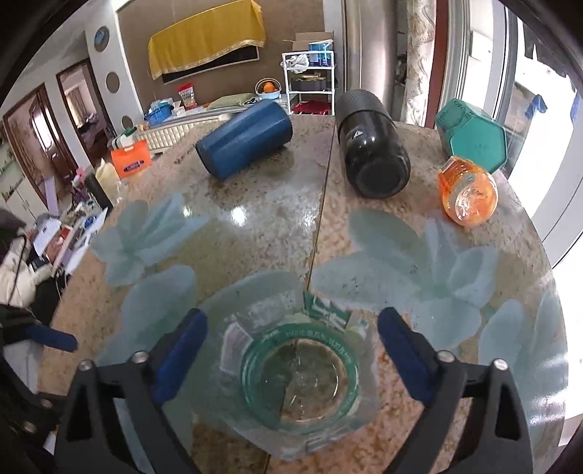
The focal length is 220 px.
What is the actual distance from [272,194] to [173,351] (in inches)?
7.65

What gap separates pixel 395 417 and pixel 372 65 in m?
1.54

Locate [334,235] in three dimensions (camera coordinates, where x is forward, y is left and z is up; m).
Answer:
(0.197, -0.036, 0.011)

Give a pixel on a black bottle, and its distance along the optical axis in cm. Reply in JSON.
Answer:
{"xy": [371, 146], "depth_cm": 17.8}

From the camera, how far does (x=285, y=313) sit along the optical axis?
6.18 inches

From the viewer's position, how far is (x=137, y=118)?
1.88 metres

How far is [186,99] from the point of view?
1641 millimetres

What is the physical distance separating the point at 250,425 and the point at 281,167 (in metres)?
0.27

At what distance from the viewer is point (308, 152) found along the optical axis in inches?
11.42

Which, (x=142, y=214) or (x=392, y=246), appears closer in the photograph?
(x=392, y=246)

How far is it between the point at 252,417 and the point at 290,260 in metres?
0.12

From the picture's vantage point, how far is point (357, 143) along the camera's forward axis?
0.19m

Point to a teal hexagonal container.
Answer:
[474,135]

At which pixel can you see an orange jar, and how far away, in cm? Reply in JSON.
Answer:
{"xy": [468, 189], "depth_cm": 15.8}

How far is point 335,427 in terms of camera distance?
0.10m

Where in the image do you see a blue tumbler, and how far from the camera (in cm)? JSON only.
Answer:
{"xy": [243, 140], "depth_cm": 24.2}

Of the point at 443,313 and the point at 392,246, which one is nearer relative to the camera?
the point at 443,313

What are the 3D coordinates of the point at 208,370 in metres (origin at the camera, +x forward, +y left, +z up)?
(0.133, 0.060, -0.087)

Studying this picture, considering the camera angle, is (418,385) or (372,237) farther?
(372,237)

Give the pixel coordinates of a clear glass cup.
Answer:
[291, 379]

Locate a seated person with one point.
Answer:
[22, 255]

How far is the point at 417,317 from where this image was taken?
0.469 feet

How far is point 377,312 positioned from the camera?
0.15 meters
